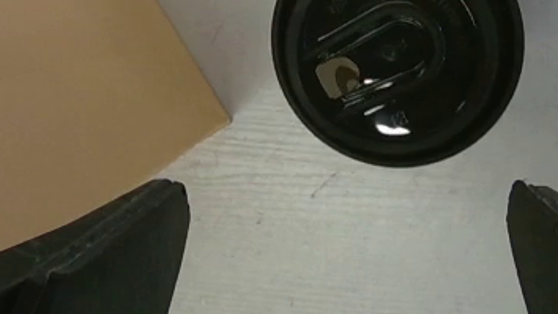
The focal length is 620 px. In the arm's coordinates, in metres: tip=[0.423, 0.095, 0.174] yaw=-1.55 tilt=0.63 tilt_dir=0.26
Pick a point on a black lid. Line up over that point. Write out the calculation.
Black lid: at (399, 24)
Spot straight below the gripper: (371, 91)
Gap right in the picture ~ 0.008 m
Gap up in the picture ~ 0.023 m
Picture right, in the arm's axes = (cos(yaw), sin(yaw)) = (cos(-1.55), sin(-1.55)) = (0.021, -1.000)
Picture up, in the arm's axes = (-sin(yaw), cos(yaw)) = (1.000, 0.021)
Move = gap right * picture right + gap up * picture up = 0.008 * (0.021, -1.000) + 0.023 * (1.000, 0.021) = (0.023, -0.008) m
New position = tip + move = (0.423, 0.095) + (0.023, -0.008) = (0.446, 0.087) m
Distance to move = sqrt(0.023**2 + (-0.008)**2) = 0.024 m
Lined up to begin with (within 0.02 m)? 0.024 >= 0.02, so no
